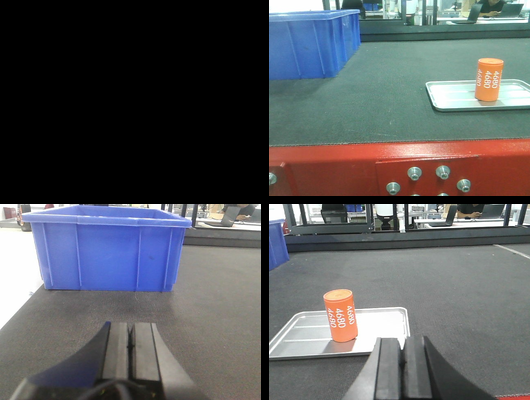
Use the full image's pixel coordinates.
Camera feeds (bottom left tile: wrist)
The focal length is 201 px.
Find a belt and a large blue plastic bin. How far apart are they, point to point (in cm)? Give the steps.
Belt: at (212, 318), depth ≈ 40.0 cm
Large blue plastic bin: at (107, 249), depth ≈ 44.0 cm
Gap across the image ≈ 25.5 cm
Depth gap = 44.0 - 40.0 = 4.0 cm
Total distance = √(gap across the image² + depth gap²) = √(25.5² + 4.0²) = 25.8 cm
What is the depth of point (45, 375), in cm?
6.5
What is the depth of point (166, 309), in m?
0.42
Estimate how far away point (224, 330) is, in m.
0.36
